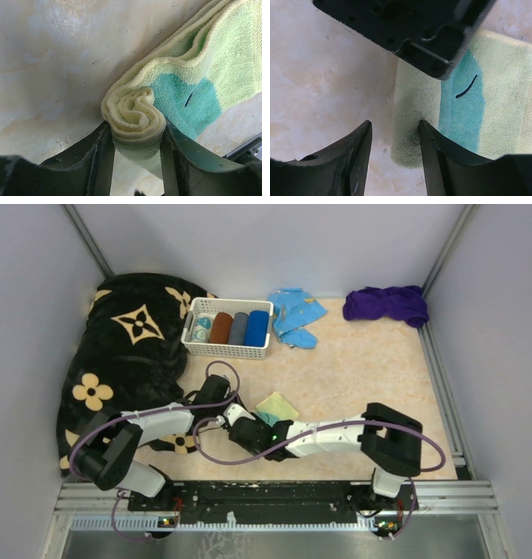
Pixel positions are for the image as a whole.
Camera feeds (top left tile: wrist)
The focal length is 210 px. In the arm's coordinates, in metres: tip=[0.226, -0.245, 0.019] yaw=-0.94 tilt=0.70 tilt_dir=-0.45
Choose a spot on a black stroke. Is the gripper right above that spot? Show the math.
Black stroke: pixel (189, 98)
Going straight down, the gripper lands at: (126, 112)
Offset right in the picture ≈ 0.054 m
Offset up in the picture ≈ 0.000 m
Picture right, in the arm's axes = (cos(yaw), sin(yaw)) = (cos(-0.94), sin(-0.94)) = (0.590, -0.808)
Picture up, in the arm's axes = (-sin(yaw), cos(yaw)) = (0.808, 0.590)
Move = offset right × picture right + offset up × picture up = 0.054 × (0.590, -0.808) + 0.000 × (0.808, 0.590) = (0.032, -0.044) m
Goal = tip + move = (0.226, -0.245) + (0.032, -0.044) = (0.258, -0.289) m
Length of the move = √(0.032² + (-0.044)²) = 0.054 m
Lined up (within 0.02 m)? 0.054 ≥ 0.02, so no
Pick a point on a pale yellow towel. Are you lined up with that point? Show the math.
Pale yellow towel: pixel (223, 51)
Going straight down, the gripper lands at: (126, 112)
Offset right in the picture ≈ 0.082 m
Offset up in the picture ≈ 0.037 m
Picture right, in the arm's axes = (cos(yaw), sin(yaw)) = (cos(-0.94), sin(-0.94)) = (0.590, -0.808)
Picture up, in the arm's axes = (-sin(yaw), cos(yaw)) = (0.808, 0.590)
Move = offset right × picture right + offset up × picture up = 0.082 × (0.590, -0.808) + 0.037 × (0.808, 0.590) = (0.078, -0.044) m
Goal = tip + move = (0.226, -0.245) + (0.078, -0.044) = (0.304, -0.289) m
Length of the move = √(0.078² + (-0.044)²) = 0.090 m
Lined up (within 0.02 m)? 0.090 ≥ 0.02, so no
